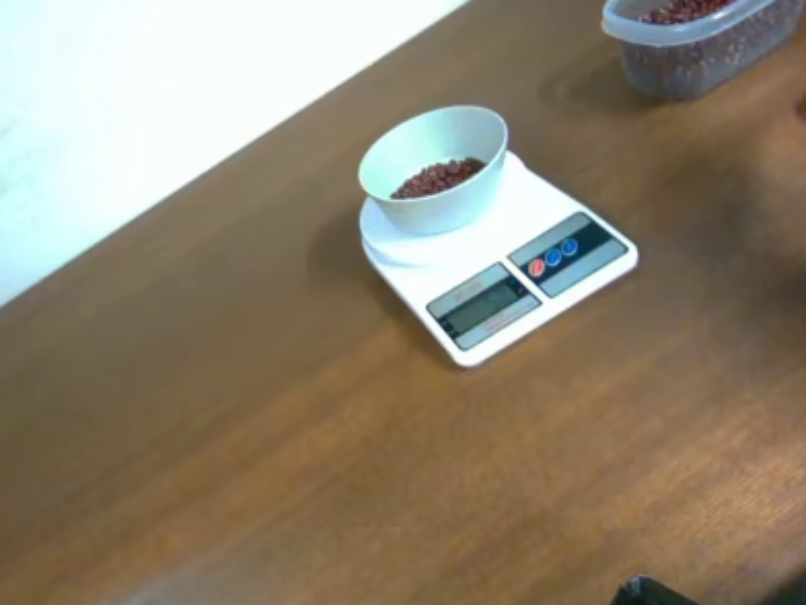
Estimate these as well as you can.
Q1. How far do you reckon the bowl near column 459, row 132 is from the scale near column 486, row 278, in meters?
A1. 0.140 m.

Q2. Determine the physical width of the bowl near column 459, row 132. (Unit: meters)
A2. 0.114 m.

